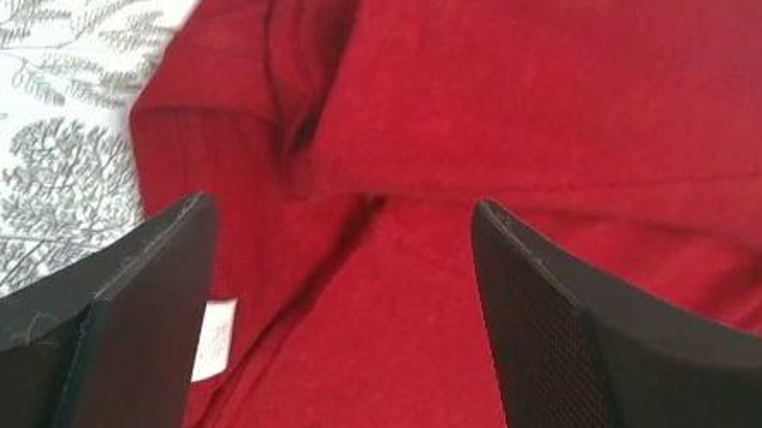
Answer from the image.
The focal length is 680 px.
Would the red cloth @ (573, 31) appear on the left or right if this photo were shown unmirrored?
right
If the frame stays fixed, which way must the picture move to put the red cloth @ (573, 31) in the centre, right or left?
left
